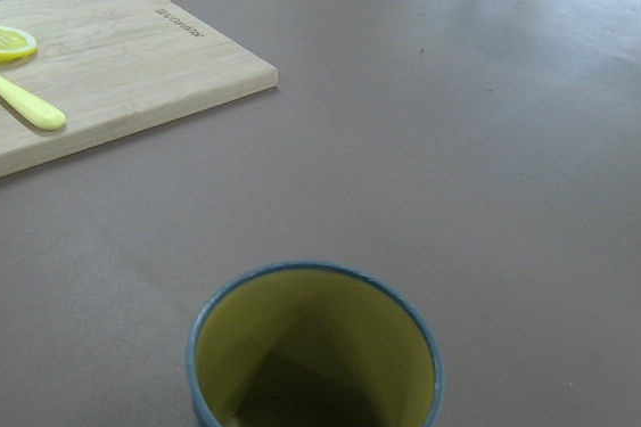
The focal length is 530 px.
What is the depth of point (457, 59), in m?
0.582
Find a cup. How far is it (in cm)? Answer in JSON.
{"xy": [314, 369], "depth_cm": 23.6}
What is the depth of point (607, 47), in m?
0.670
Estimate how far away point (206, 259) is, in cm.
32.5
